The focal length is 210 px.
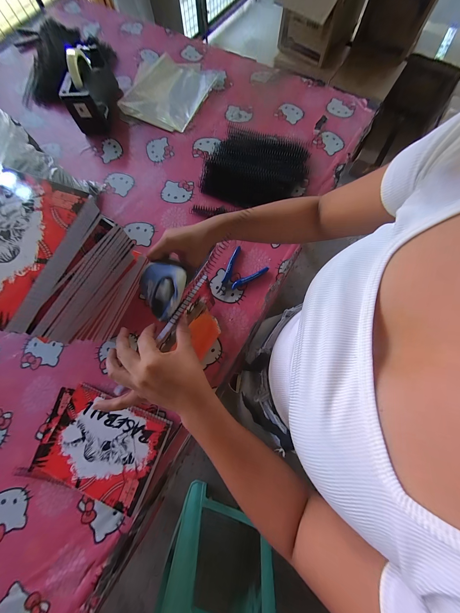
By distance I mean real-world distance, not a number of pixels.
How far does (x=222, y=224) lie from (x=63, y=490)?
53.0cm

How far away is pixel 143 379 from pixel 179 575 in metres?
1.00

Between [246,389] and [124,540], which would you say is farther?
[246,389]

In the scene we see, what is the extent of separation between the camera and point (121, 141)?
58.5cm

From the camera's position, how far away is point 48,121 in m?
0.62

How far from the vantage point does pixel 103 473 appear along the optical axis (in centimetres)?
36.7

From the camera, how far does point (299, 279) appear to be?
55.10 inches

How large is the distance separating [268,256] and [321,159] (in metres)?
0.32

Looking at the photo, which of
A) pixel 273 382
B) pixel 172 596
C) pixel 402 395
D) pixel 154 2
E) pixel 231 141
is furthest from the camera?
pixel 154 2

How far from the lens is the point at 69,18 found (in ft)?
2.47

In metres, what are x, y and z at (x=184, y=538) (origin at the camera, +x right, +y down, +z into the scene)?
(-0.183, 0.936, 0.851)

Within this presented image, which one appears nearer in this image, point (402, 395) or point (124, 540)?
point (402, 395)

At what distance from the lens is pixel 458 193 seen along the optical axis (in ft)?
0.47

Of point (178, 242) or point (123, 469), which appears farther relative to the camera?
point (123, 469)

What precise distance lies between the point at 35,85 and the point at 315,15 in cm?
141.4

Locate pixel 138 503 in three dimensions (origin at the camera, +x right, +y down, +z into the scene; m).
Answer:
(-0.155, 0.334, 0.357)

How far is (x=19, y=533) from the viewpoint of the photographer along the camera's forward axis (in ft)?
1.17

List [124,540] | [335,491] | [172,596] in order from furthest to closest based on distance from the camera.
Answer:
[172,596], [124,540], [335,491]

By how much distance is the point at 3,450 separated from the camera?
0.39 metres

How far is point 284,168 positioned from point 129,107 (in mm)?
493

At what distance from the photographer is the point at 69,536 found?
1.155 feet

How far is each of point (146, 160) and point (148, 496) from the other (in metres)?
0.76

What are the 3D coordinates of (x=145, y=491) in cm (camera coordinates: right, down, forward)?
(-14.4, 31.7, 36.0)
